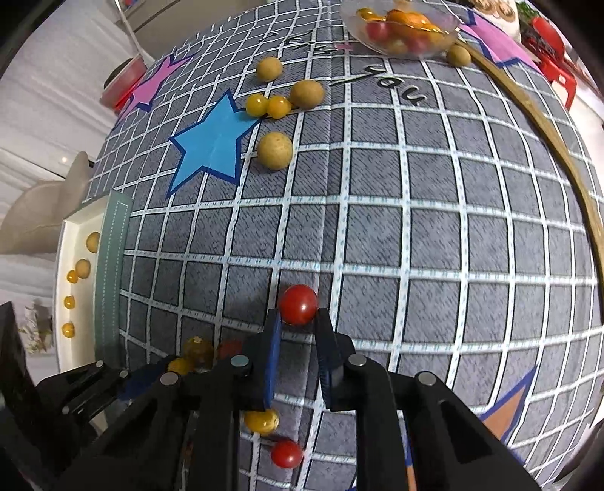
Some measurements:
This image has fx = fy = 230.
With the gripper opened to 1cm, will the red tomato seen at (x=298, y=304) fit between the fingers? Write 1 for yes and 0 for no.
0
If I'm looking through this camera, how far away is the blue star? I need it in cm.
19.0
